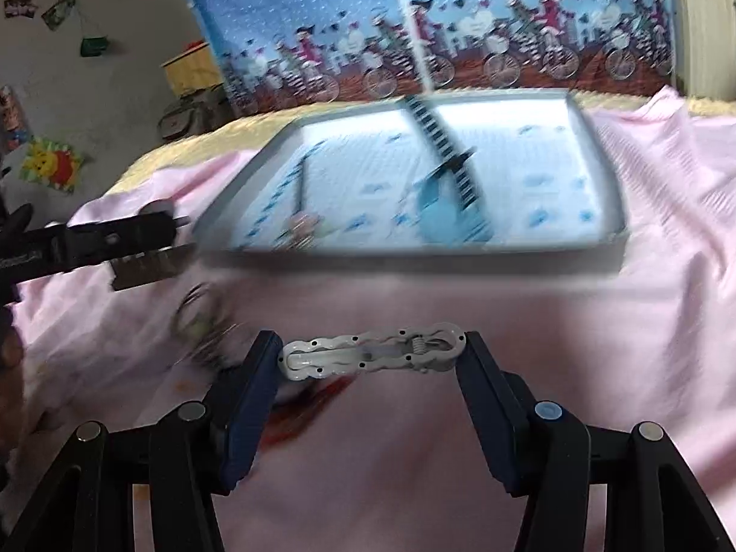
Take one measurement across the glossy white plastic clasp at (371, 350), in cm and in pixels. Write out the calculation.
Real span ≈ 1.2 cm
Edges: (370, 333), (373, 372)
Span in pixels = √((373 − 370)² + (372 − 333)²) = 39 px
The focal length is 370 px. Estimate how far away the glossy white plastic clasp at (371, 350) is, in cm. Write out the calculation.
Depth = focal length × real span ÷ span in pixels = 370 × 1.2 ÷ 39 = 11.4 cm
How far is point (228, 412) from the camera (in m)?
0.07
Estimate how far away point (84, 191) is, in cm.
167.4
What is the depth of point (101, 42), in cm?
158.1
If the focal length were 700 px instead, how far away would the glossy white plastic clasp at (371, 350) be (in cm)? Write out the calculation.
Depth = focal length × real span ÷ span in pixels = 700 × 1.2 ÷ 39 = 21.5 cm
